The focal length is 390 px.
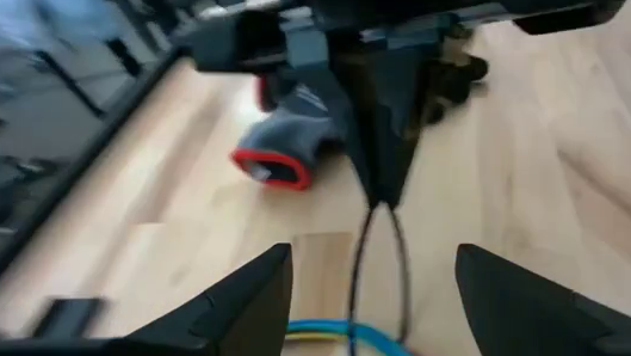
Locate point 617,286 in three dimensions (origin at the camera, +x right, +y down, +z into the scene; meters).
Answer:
(0.164, 0.058, 0.195)

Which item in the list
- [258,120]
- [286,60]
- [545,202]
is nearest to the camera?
[286,60]

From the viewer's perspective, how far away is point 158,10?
62.80 inches

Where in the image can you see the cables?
[403,261]

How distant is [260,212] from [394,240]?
121 mm

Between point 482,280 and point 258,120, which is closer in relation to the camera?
point 482,280

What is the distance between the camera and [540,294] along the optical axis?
0.070 metres

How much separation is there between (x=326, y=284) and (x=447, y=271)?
0.080m

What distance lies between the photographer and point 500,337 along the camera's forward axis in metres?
0.077

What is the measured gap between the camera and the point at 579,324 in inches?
2.30

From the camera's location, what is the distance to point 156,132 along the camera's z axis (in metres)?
0.489

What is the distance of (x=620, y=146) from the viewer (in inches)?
9.94

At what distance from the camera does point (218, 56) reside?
20.1cm

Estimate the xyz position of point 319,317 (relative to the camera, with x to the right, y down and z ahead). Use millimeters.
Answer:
(3, 89, 244)

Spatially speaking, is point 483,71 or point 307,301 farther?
point 483,71

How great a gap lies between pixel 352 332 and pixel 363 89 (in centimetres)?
14.2

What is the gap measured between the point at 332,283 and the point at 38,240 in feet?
1.073

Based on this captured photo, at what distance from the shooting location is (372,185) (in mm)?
196
